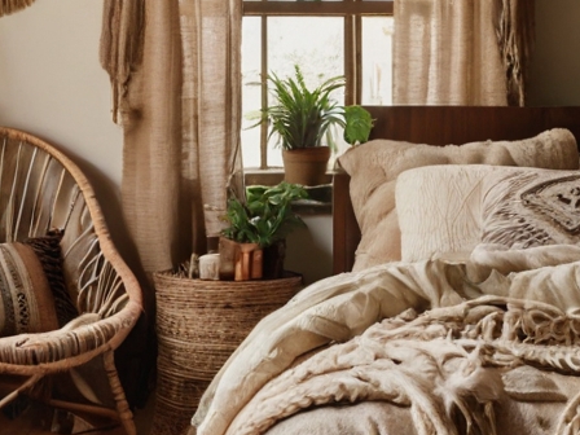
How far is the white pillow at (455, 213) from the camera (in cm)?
325.6
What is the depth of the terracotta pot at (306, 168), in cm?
397.5
